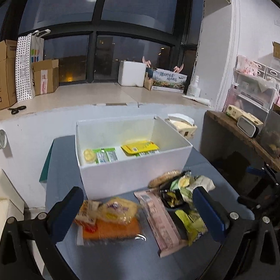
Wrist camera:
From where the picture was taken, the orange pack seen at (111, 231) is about 21.7 centimeters away.
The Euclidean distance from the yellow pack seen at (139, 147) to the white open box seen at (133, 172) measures 17.8 centimeters.
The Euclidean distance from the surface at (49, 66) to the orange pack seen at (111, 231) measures 82.2 centimeters.
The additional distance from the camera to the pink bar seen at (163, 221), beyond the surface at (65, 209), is 16.9 centimeters.
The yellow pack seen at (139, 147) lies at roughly 45.7 centimeters from the camera.
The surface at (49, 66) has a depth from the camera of 52.9 centimeters.
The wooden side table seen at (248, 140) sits 49.6 centimeters from the camera.
